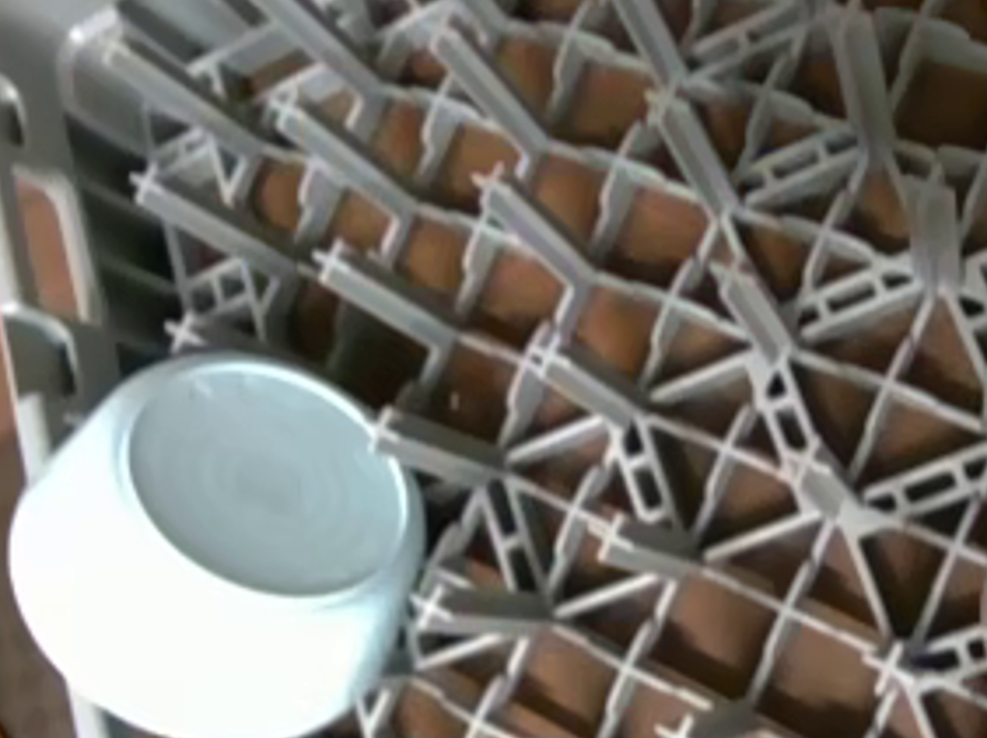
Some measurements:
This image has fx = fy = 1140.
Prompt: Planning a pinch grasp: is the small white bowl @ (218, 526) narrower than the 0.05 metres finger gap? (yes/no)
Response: no

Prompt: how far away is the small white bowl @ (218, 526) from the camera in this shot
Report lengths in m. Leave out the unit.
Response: 0.294

